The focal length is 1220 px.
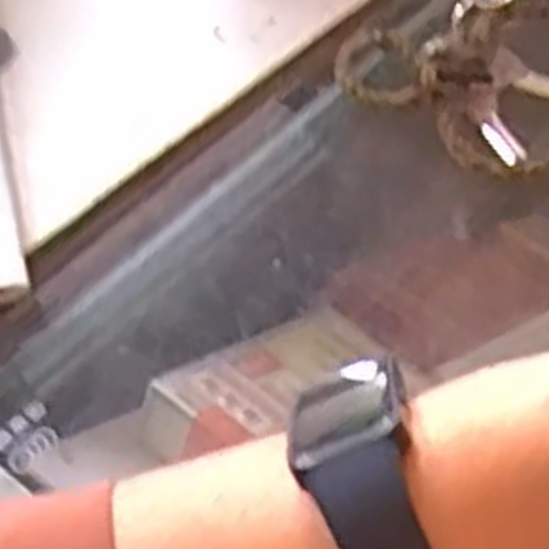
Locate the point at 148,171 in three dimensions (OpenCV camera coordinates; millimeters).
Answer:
(-39, -32, 396)

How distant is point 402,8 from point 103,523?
9.53 inches

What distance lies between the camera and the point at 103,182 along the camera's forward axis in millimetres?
393

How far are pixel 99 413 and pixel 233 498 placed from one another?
108mm

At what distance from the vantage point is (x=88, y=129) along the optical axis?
405 millimetres

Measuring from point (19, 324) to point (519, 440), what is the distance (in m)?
0.18

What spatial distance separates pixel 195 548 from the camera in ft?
0.79

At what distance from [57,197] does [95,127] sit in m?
0.03

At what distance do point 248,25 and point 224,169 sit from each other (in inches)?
2.56

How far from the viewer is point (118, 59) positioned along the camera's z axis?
0.42 m

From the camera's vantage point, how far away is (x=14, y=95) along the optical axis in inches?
16.69

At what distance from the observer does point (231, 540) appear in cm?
23.8

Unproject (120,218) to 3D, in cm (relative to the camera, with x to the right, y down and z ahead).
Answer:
(-4.7, -1.7, 38.5)

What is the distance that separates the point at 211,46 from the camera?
0.43 m

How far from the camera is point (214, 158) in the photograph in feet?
1.30

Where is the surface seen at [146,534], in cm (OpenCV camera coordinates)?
(-2.6, 5.2, 24.4)

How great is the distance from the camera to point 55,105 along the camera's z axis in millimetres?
417
